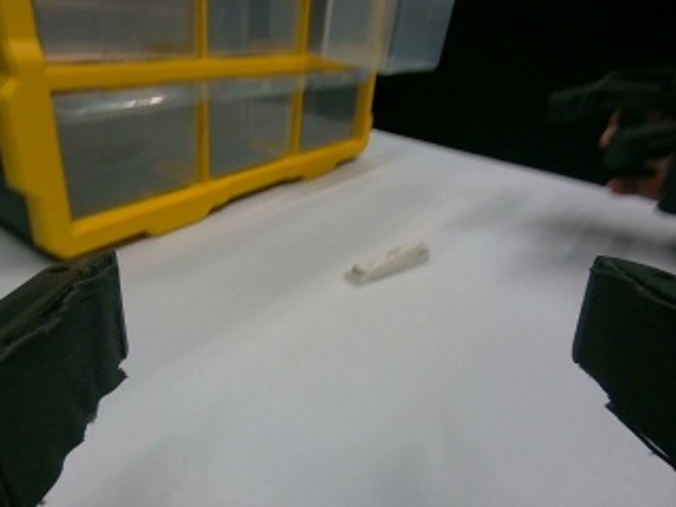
From the clipper @ (387, 260), how far is the spot at (309, 303), in cm? If it isn't there, say 'none'.
Answer:
about 7 centimetres
How distant is the spot at (607, 201) from the spot at (53, 186), in cm?
Answer:
about 54 centimetres
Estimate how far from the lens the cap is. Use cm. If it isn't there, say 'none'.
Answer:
none
